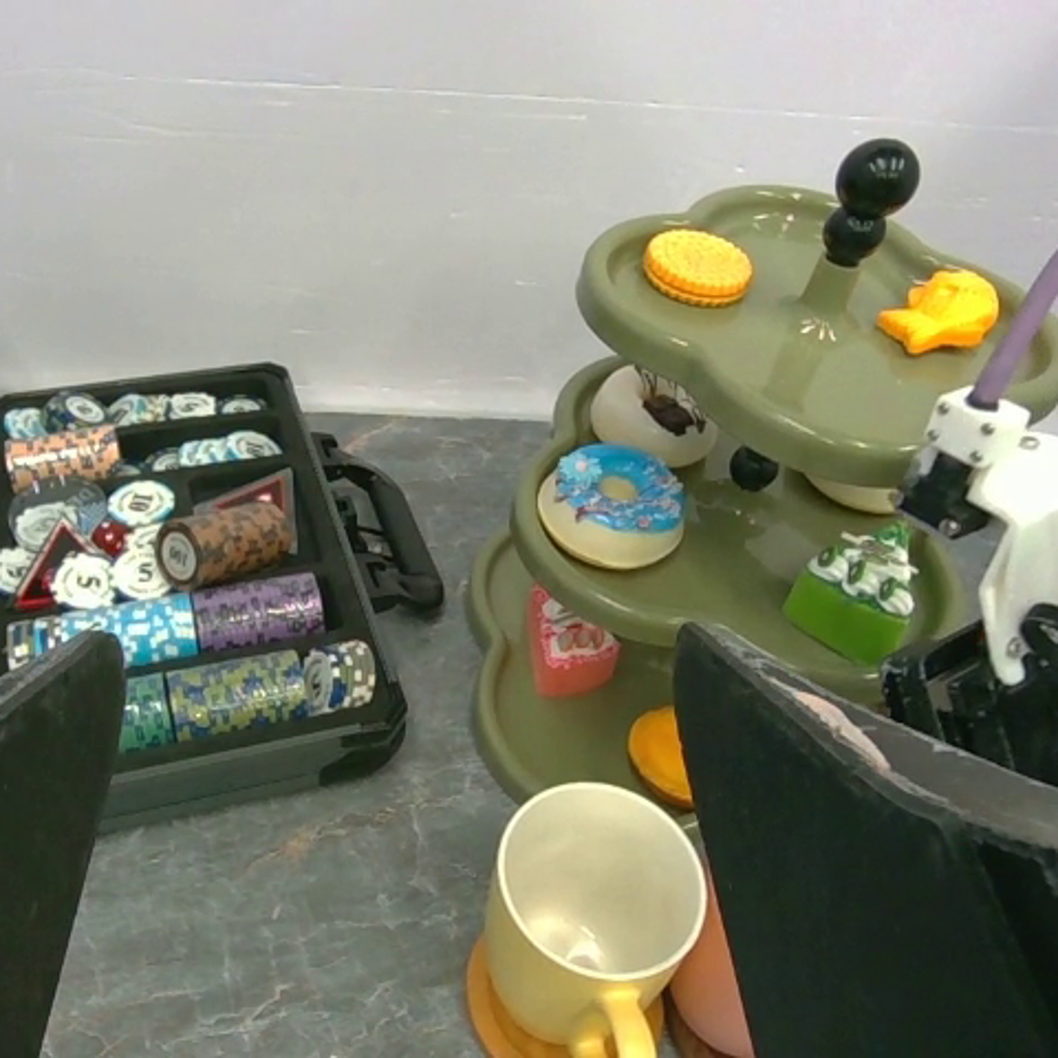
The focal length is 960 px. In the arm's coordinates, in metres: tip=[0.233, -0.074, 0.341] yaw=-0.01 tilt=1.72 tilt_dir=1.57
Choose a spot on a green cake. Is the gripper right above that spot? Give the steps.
Green cake: at (849, 605)
Where the gripper would land: below the image
Error right in the image ≈ 0.203 m
Error up in the image ≈ 0.182 m
Image right, in the arm's axes = (cos(yaw), sin(yaw)) = (cos(-0.01), sin(-0.01)) = (1.000, -0.010)
Image up, in the arm's axes = (-sin(yaw), cos(yaw)) = (0.010, 1.000)
Move = error right × image right + error up × image up = 0.203 × (1.000, -0.010) + 0.182 × (0.010, 1.000) = (0.205, 0.180) m
New position = tip + move = (0.233, -0.074) + (0.205, 0.180) = (0.438, 0.106) m
Length of the move = √(0.205² + 0.180²) = 0.273 m
Lined up (within 0.02 m)? 0.273 ≥ 0.02, so no
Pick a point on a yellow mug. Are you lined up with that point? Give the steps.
Yellow mug: at (596, 891)
Where the gripper would land: below the image
Error right in the image ≈ 0.100 m
Error up in the image ≈ 0.103 m
Image right, in the arm's axes = (cos(yaw), sin(yaw)) = (cos(-0.01), sin(-0.01)) = (1.000, -0.010)
Image up, in the arm's axes = (-sin(yaw), cos(yaw)) = (0.010, 1.000)
Move = error right × image right + error up × image up = 0.100 × (1.000, -0.010) + 0.103 × (0.010, 1.000) = (0.101, 0.102) m
New position = tip + move = (0.233, -0.074) + (0.101, 0.102) = (0.334, 0.028) m
Length of the move = √(0.101² + 0.102²) = 0.144 m
Lined up (within 0.02 m)? 0.144 ≥ 0.02, so no
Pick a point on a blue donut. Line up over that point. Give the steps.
Blue donut: at (589, 463)
Where the gripper would land: below the image
Error right in the image ≈ 0.098 m
Error up in the image ≈ 0.259 m
Image right, in the arm's axes = (cos(yaw), sin(yaw)) = (cos(-0.01), sin(-0.01)) = (1.000, -0.010)
Image up, in the arm's axes = (-sin(yaw), cos(yaw)) = (0.010, 1.000)
Move = error right × image right + error up × image up = 0.098 × (1.000, -0.010) + 0.259 × (0.010, 1.000) = (0.101, 0.258) m
New position = tip + move = (0.233, -0.074) + (0.101, 0.258) = (0.334, 0.184) m
Length of the move = √(0.101² + 0.258²) = 0.277 m
Lined up before the move (within 0.02 m)? 0.277 ≥ 0.02, so no
